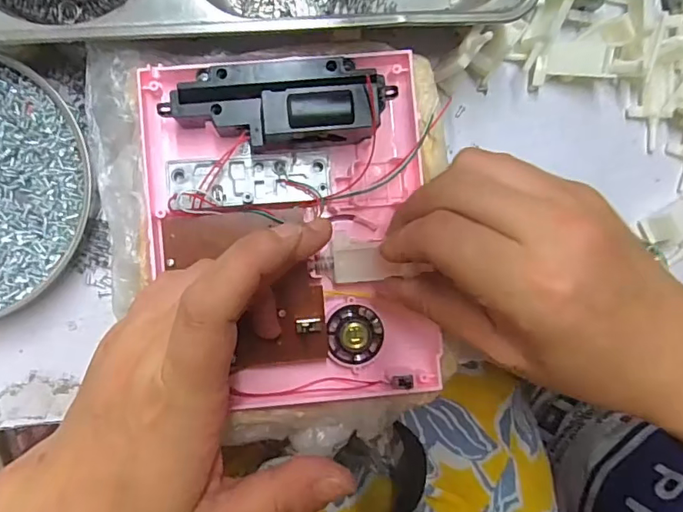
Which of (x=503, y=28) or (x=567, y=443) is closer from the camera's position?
(x=503, y=28)

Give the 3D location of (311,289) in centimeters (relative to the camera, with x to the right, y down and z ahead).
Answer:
(-1.5, 1.6, 24.6)

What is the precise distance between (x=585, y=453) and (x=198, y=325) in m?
0.720

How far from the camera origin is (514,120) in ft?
0.973

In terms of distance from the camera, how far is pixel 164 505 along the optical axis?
0.584 feet

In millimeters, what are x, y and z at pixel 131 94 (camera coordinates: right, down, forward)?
(-99, -76, 231)

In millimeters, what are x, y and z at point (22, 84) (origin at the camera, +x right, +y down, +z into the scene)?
(-159, -85, 239)

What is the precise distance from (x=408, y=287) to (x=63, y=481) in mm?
155

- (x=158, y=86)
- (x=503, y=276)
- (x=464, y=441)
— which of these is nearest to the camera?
(x=503, y=276)

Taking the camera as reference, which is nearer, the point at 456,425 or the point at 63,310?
the point at 63,310

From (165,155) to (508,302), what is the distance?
6.60 inches

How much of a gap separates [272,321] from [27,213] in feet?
0.468

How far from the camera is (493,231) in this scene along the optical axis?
0.606ft

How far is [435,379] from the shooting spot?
0.814 feet

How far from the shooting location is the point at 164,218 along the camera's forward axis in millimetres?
236

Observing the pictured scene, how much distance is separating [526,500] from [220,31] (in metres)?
0.366

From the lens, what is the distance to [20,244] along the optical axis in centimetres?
24.9

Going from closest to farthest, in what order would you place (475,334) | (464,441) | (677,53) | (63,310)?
(475,334) < (63,310) < (677,53) < (464,441)

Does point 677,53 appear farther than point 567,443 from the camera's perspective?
No

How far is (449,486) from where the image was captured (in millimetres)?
374

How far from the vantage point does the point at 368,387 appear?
24.9 cm

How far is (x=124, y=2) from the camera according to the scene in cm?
22.5

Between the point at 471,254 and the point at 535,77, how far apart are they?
0.518 ft
